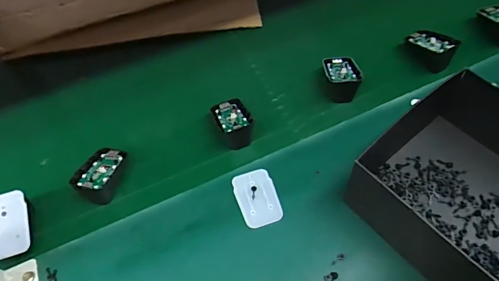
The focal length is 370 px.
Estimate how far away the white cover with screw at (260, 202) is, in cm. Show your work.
Endpoints: (248, 172), (266, 225)
True span ≈ 6.4 cm
Span in pixels = √((266 - 248)² + (225 - 172)²) = 56 px
Depth = focal length · true span / span in pixels = 370 · 6.4 / 56 = 42.3 cm
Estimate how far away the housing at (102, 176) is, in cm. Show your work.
Endpoints: (113, 148), (91, 202)
True span ≈ 7.0 cm
Span in pixels = √((113 - 91)² + (202 - 148)²) = 58 px
Depth = focal length · true span / span in pixels = 370 · 7.0 / 58 = 44.7 cm
